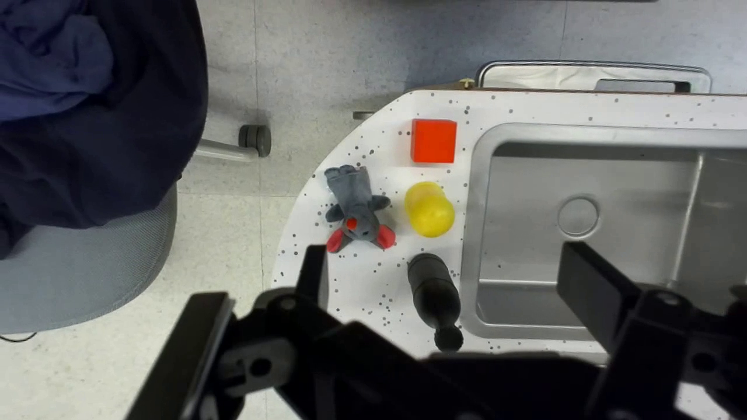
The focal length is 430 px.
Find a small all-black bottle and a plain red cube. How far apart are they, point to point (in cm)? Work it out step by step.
Small all-black bottle: pixel (435, 294), depth ≈ 28.6 cm
Plain red cube: pixel (433, 141), depth ≈ 30.2 cm
Difference across the image ≈ 10.5 cm
Depth difference = 30.2 − 28.6 = 1.6 cm
Straight-line distance = √(difference across the image² + depth difference²) = √(10.5² + 1.6²) = 10.6 cm
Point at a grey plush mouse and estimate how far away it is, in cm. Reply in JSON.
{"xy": [357, 205], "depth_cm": 31.5}
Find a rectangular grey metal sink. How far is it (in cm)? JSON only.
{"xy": [480, 192], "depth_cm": 33.7}
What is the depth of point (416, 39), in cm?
82.4
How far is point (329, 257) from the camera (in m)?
0.35
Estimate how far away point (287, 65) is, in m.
0.83
